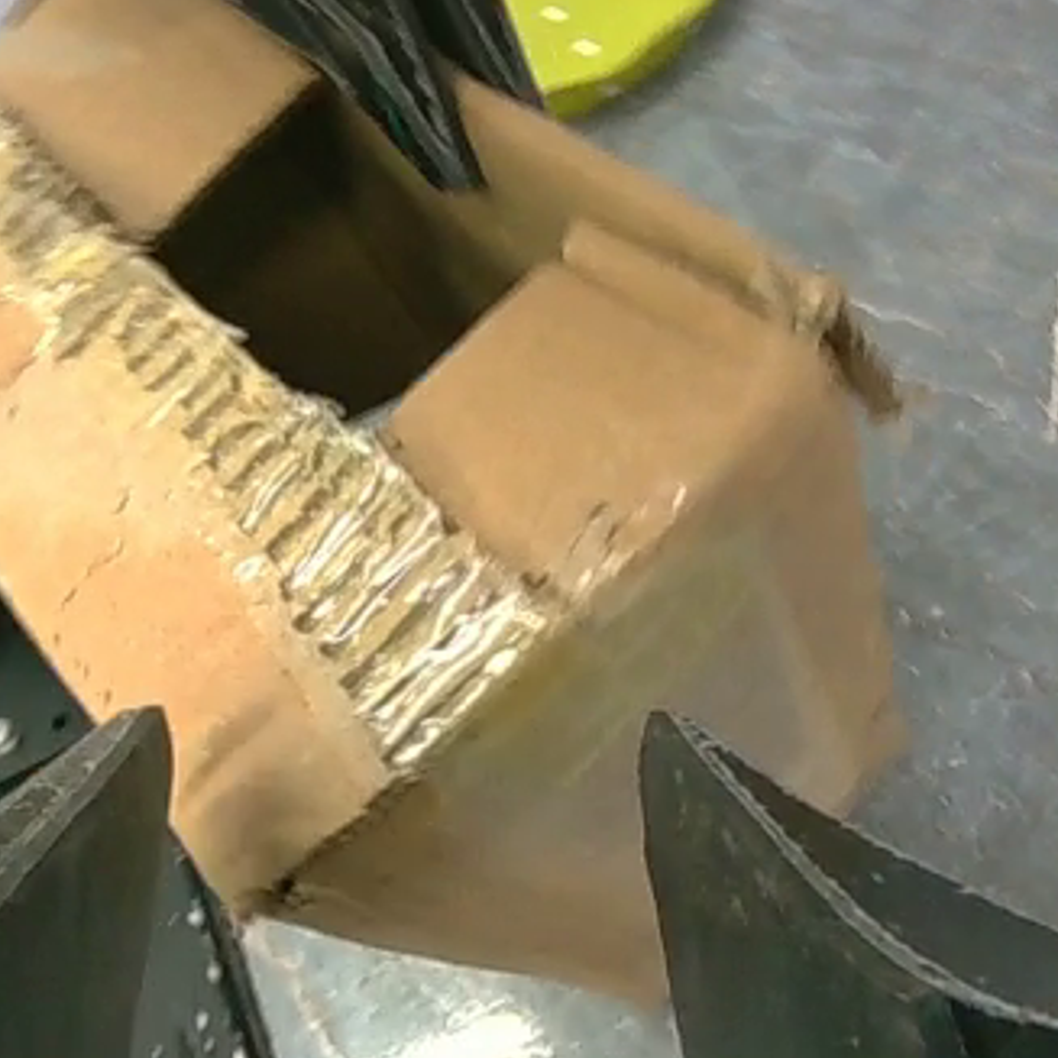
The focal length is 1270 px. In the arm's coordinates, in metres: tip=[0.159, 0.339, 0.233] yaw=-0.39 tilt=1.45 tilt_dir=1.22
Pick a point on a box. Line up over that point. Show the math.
Box: at (409, 635)
Going straight down, the gripper lands at: (422, 767)
Offset right in the image ≈ 0.001 m
Offset up in the image ≈ 0.014 m
Image right, in the arm's axes = (cos(yaw), sin(yaw)) = (cos(-0.39), sin(-0.39)) = (0.925, -0.380)
Image up, in the arm's axes = (-sin(yaw), cos(yaw)) = (0.380, 0.925)
Move = offset right · image right + offset up · image up = 0.001 · (0.925, -0.380) + 0.014 · (0.380, 0.925) = (0.006, 0.013) m
Target = tip + move = (0.159, 0.339) + (0.006, 0.013) = (0.165, 0.352) m
Length of the move = √(0.006² + 0.013²) = 0.014 m
Lined up already (within 0.02 m)? 0.014 < 0.02, so yes
